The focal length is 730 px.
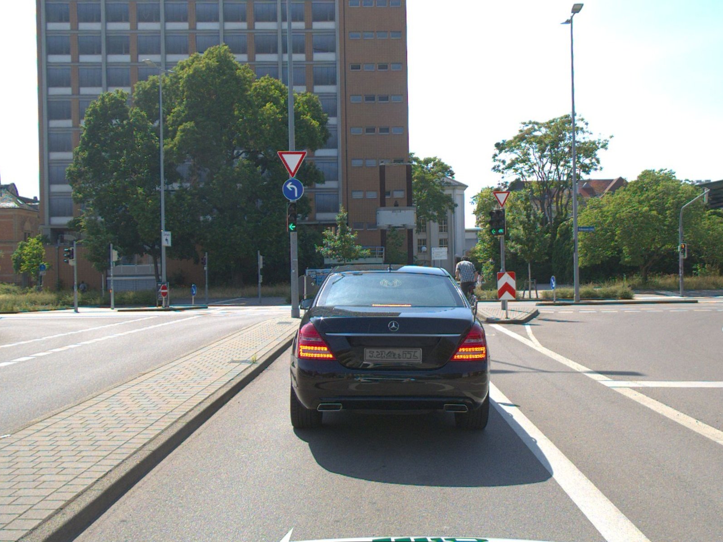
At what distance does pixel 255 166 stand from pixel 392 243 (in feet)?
50.2

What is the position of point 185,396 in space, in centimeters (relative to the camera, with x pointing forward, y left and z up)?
(793, 188, -129)

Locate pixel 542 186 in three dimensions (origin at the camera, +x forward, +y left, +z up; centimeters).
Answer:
(7713, -1932, 860)

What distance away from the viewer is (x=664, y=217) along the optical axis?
48.3 m

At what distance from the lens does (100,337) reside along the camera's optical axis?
17774 mm

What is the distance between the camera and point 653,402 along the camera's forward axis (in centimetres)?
832

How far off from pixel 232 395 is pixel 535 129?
68349 millimetres

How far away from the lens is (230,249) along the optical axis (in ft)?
191

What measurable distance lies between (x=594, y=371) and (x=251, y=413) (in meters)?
5.56

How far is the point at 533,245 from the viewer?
149ft

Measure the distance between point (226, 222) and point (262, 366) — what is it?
49665 mm

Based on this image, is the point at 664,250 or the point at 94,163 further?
the point at 94,163

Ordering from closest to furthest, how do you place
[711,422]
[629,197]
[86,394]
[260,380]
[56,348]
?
[711,422], [86,394], [260,380], [56,348], [629,197]

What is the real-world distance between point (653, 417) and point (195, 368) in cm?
599

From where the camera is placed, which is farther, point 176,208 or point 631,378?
point 176,208

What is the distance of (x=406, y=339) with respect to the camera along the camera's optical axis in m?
6.01

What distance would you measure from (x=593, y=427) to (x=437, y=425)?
159 cm

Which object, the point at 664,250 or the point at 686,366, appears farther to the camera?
the point at 664,250

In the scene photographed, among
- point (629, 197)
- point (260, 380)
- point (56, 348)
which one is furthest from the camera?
point (629, 197)

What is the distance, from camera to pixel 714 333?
16.8 m

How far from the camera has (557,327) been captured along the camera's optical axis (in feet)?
61.1

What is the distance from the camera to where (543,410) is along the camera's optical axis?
7.79 metres

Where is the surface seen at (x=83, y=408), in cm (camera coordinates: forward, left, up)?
(751, 281, -132)
